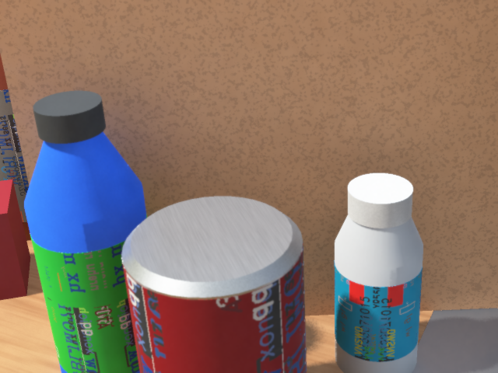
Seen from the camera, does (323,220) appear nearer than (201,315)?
No

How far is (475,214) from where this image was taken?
1.328ft

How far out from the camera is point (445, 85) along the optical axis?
1.216ft

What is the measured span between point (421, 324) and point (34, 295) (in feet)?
0.763

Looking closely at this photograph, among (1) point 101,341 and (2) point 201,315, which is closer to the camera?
(2) point 201,315

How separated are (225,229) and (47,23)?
0.134 metres

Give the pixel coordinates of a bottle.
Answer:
[377, 278]

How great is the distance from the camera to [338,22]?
0.356m

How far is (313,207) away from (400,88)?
7.8 cm

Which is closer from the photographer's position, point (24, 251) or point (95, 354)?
point (95, 354)

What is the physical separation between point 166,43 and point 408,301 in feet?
0.553

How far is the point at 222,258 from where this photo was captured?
294 millimetres

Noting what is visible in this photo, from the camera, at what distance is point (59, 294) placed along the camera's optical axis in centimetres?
35.5

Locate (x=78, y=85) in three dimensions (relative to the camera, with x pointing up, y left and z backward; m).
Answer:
(0.049, 0.083, -0.372)

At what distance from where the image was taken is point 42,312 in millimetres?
453

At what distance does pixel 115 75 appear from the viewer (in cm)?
36.9

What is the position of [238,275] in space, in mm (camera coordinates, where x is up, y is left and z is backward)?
(-33, 4, -284)

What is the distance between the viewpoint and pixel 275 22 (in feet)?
1.169
